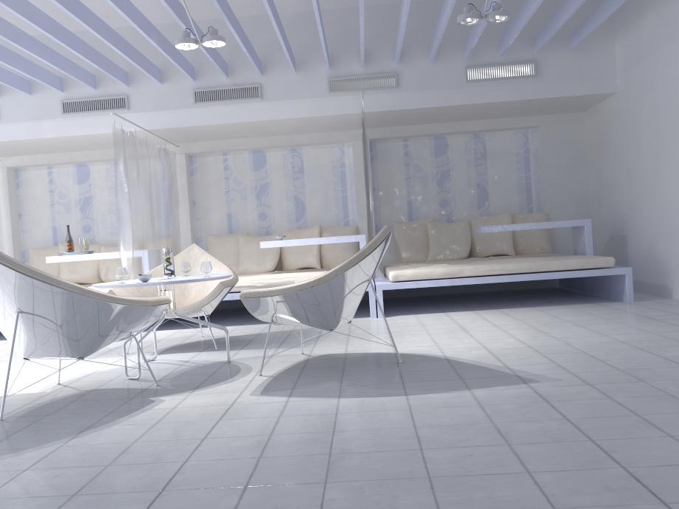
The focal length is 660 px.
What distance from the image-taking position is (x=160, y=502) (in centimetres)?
178

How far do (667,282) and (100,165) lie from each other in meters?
6.41

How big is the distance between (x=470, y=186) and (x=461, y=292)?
1279 mm

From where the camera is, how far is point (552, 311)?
212 inches

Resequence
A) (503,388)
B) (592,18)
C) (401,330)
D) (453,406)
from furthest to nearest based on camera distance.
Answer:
(592,18), (401,330), (503,388), (453,406)

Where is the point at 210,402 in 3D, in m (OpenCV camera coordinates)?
(-0.58, 0.67, 2.95)

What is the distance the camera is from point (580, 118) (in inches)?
301

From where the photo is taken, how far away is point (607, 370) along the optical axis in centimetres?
306

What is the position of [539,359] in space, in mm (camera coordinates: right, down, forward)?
(1046, 547, 3436)

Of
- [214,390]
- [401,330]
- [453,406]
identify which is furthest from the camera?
[401,330]

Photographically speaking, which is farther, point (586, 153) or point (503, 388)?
point (586, 153)

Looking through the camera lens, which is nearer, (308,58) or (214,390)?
(214,390)

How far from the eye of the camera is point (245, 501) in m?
1.75

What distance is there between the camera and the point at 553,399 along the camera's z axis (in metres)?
2.59

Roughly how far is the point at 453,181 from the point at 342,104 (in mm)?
1885

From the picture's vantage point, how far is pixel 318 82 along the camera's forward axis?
6758mm

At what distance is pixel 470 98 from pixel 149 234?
11.5 ft

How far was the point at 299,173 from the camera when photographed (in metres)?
7.99

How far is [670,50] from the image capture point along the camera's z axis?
5504 mm

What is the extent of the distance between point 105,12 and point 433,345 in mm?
4677

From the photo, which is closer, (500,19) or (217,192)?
(500,19)

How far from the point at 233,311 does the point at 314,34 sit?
10.2ft

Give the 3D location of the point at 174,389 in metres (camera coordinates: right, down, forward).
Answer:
(-0.83, 0.68, 3.28)
